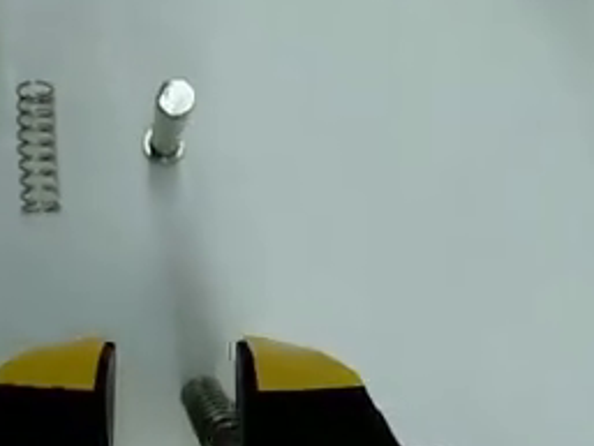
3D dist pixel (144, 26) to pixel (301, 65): 7.4cm
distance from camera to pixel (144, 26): 19.5cm
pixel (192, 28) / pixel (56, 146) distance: 8.1cm
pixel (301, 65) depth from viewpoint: 21.8cm
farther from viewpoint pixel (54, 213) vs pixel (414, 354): pixel (414, 354)
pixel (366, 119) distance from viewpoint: 22.5cm
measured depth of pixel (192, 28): 20.3cm
